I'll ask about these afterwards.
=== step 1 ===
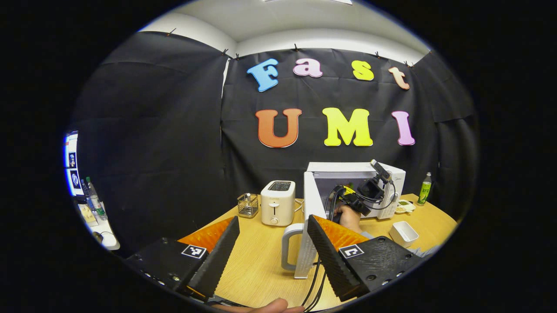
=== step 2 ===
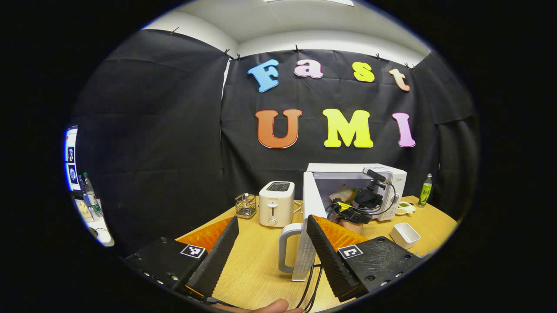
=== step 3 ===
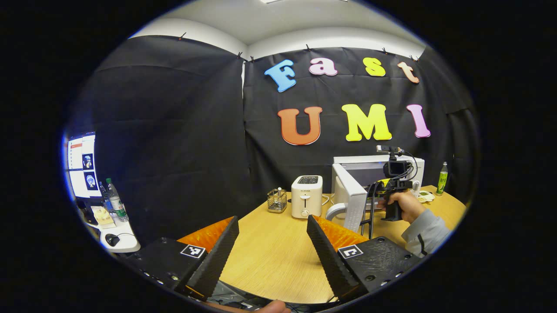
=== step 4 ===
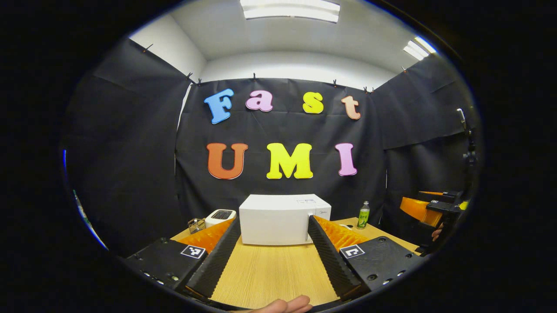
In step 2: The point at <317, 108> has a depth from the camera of 832mm.
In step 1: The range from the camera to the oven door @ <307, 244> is 159mm.
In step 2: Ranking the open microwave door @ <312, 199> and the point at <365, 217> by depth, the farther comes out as the point at <365, 217>.
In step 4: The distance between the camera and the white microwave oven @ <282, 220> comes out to 521mm.
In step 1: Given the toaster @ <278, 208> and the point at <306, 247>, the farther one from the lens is the toaster @ <278, 208>.
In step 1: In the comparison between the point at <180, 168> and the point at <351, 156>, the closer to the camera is the point at <180, 168>.
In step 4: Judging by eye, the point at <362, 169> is 978mm from the camera.
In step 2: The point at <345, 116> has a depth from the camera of 795mm.
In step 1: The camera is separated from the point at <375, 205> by 421mm.
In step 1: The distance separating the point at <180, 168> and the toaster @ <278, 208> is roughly 600mm.
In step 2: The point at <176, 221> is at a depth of 578mm.
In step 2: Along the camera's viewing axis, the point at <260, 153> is 892mm out.
